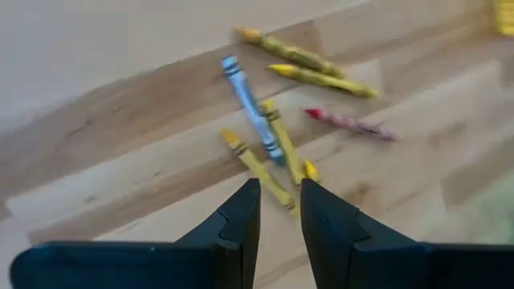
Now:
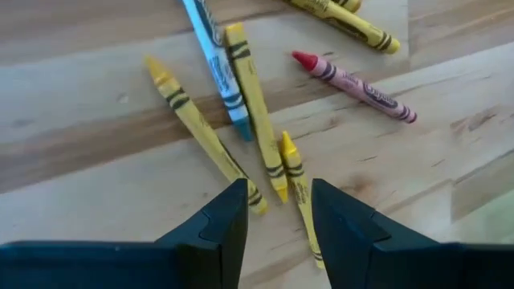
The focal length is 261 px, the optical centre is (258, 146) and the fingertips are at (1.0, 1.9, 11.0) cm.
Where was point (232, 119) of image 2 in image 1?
[272, 156]
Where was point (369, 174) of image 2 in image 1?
[370, 181]
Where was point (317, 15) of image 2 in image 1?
[318, 85]
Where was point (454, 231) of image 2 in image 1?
[450, 221]
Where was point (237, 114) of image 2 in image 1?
[275, 153]
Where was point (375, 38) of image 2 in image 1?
[357, 91]
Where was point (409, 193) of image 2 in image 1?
[406, 192]
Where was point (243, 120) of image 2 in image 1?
[279, 156]
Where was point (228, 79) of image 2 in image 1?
[268, 133]
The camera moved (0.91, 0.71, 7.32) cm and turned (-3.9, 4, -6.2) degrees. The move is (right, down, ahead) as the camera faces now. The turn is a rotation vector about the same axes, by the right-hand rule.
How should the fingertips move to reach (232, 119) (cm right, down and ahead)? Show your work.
In image 1: (272, 156)
Lens distortion: small
Corrected for the turn = (272, 156) rotated by (3.9, -4, 6.2) degrees = (254, 139)
Disparity in x = 254 - 232 = 22 px
Pixels from centre = 254 - 258 = -4 px
Depth = (focal length * move right - pixels from centre * move ahead) / disparity = (261 * 0.91 - (-4) * 7.32) / 22 = (237.51 - (-29.28)) / 22 = 266.79 / 22 = 12.1 cm
Right of the camera = (x - centre x) * depth / focal length = (232 - 258) * 12.1 / 261 = -1.2 cm
Down from the camera = (y - centre y) * depth / focal length = (119 - 146) * 12.1 / 261 = -1.3 cm
From the fingertips = (right, down, depth) - fingertips = (-1.2, -1.3, 12.1) - (1.0, 1.9, 11.0) = (-2.2, -3.2, 1.1) cm
Between the fingers? no
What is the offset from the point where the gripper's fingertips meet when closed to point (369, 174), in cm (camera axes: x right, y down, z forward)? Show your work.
In image 1: (370, 181)
Lens distortion: small
Corrected for the turn = (370, 181) rotated by (3.9, -4, 6.2) degrees = (345, 173)
Disparity in x = 345 - 369 = -24 px
Pixels from centre = 345 - 258 = 87 px
Depth = (focal length * move right - pixels from centre * move ahead) / disparity = (261 * 0.91 - 87 * 7.32) / (-24) = (237.51 - 636.84) / (-24) = -399.33 / (-24) = 16.6 cm
Right of the camera = (x - centre x) * depth / focal length = (369 - 258) * 16.6 / 261 = 7.1 cm
Down from the camera = (y - centre y) * depth / focal length = (174 - 146) * 16.6 / 261 = 1.8 cm
From the fingertips = (right, down, depth) - fingertips = (7.1, 1.8, 16.6) - (1.0, 1.9, 11.0) = (6.1, -0.1, 5.6) cm
Between the fingers? no
